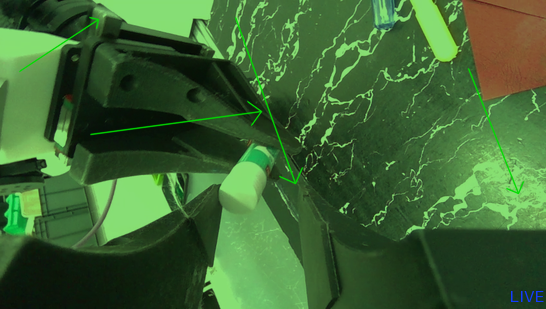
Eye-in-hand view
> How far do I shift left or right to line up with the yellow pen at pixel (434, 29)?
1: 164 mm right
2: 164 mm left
1
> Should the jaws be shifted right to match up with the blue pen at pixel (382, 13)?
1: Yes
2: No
1
